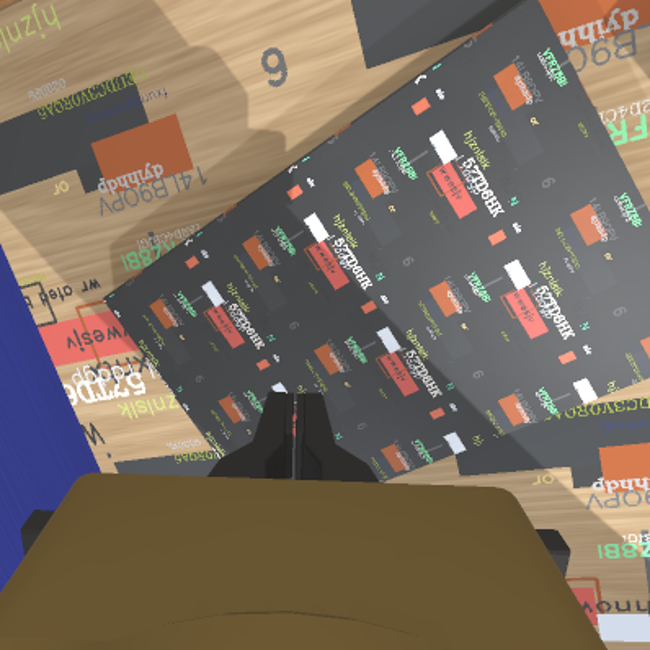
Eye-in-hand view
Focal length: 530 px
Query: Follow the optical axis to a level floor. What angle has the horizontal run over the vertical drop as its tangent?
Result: 24°
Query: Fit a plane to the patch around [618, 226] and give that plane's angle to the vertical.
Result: 90°
